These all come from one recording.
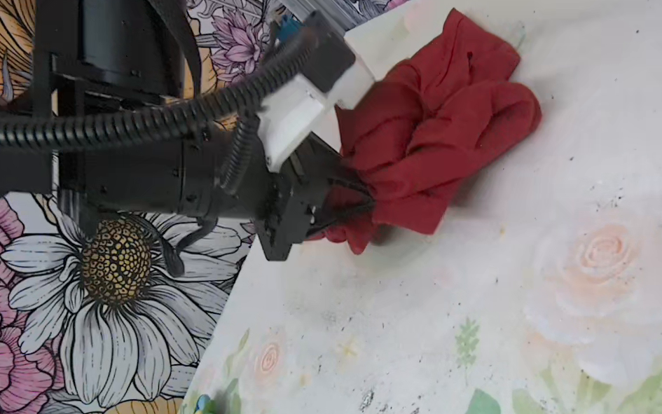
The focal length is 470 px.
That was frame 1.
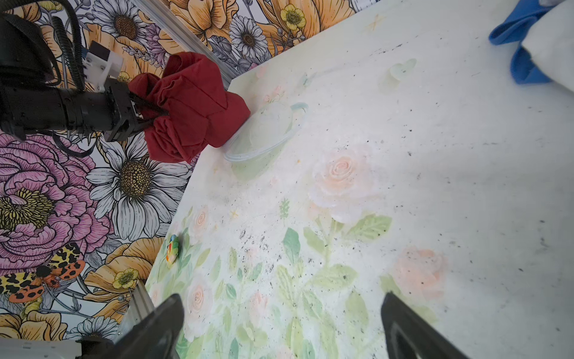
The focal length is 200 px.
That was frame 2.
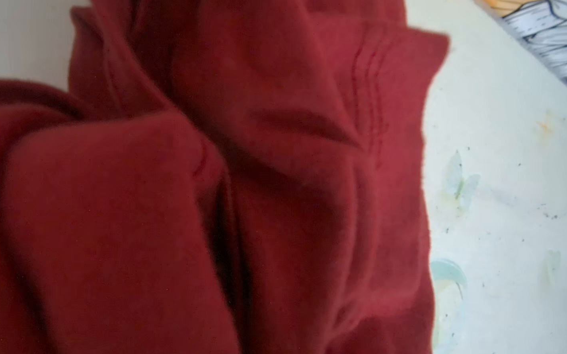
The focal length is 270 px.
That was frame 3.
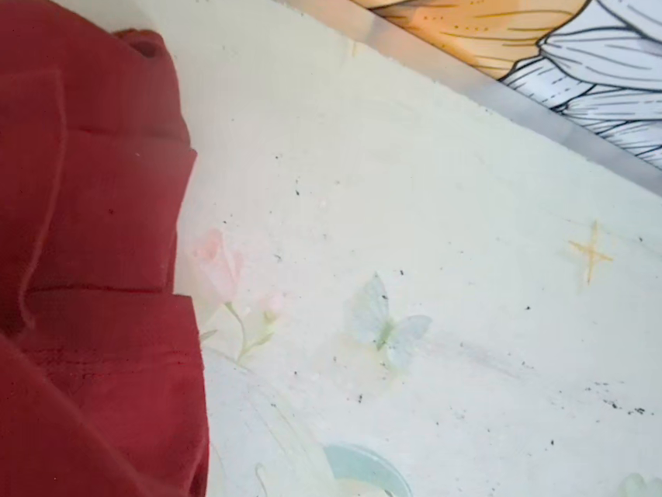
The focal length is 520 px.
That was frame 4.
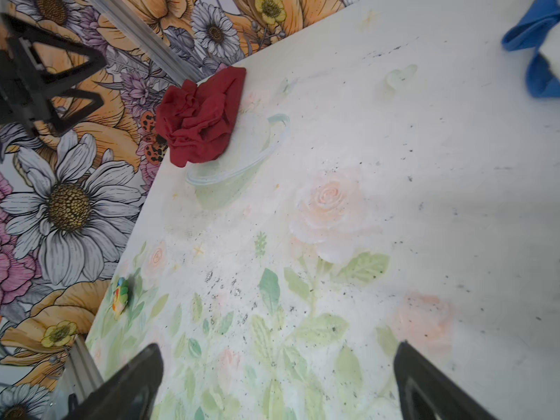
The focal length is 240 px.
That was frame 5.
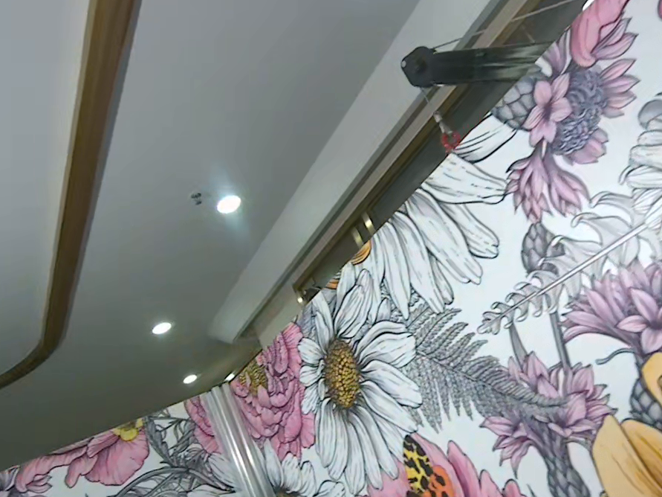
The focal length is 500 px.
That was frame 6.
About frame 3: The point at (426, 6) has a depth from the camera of 8 inches.
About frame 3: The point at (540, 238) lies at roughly 12 inches from the camera.
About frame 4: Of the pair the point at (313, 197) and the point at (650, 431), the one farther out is the point at (650, 431).
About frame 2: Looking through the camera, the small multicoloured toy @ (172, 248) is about 20 inches away.
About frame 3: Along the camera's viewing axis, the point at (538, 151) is 12 inches out.
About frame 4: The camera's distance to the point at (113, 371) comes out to 6 inches.
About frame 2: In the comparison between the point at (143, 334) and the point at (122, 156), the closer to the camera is the point at (143, 334).
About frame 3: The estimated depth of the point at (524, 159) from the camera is 11 inches.
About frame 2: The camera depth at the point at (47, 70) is 11 inches.
